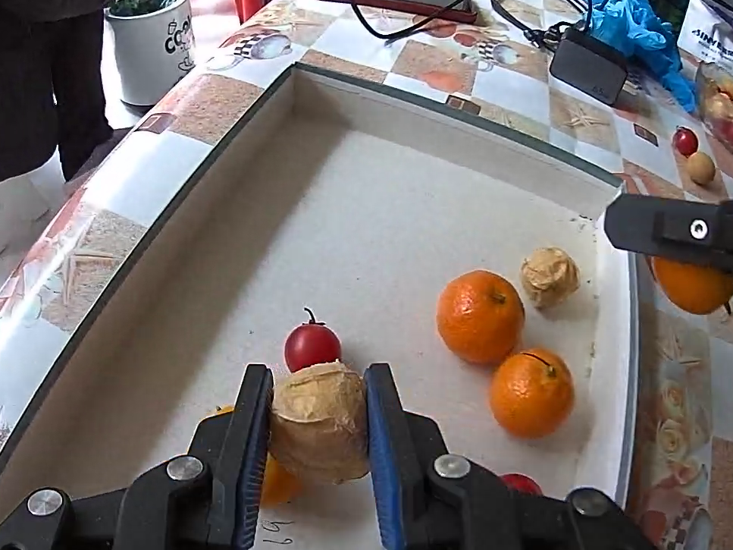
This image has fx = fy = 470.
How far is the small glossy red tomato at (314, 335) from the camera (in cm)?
17.5
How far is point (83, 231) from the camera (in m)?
0.22
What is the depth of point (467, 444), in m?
0.17
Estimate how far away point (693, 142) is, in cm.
29.0
